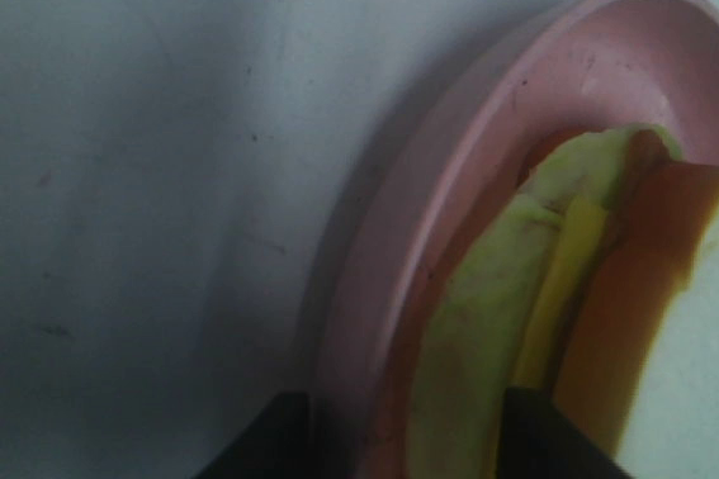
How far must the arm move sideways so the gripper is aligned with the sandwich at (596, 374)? The sideways correction needed to align the end effector with the sandwich at (596, 374) is 4.3 centimeters to the right.
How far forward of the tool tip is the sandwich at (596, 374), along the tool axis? The fingertips would come level with the sandwich at (596, 374) after a forward move of 2.3 centimeters.
